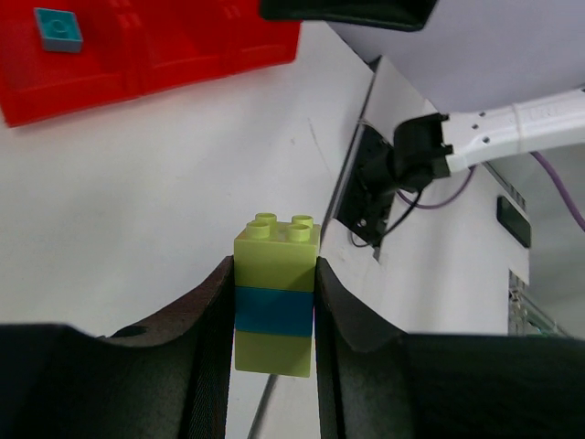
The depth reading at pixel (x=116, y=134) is 0.365m.
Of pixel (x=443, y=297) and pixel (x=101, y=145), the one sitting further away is pixel (x=443, y=297).
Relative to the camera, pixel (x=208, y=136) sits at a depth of 0.428m.
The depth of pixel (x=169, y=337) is 0.071m.
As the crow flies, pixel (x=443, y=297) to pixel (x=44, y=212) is 0.599m.
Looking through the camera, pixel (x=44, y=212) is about 0.311m away.
